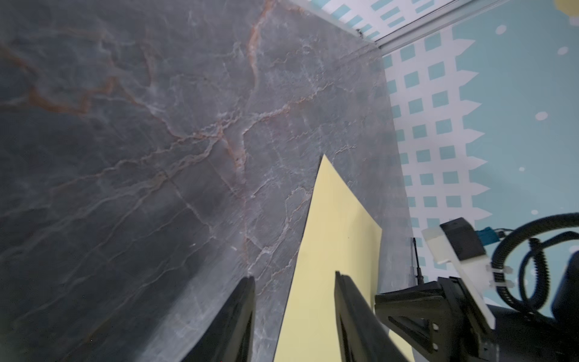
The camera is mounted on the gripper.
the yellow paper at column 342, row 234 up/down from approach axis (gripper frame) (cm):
6.6 down
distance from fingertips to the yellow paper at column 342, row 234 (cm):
13.8
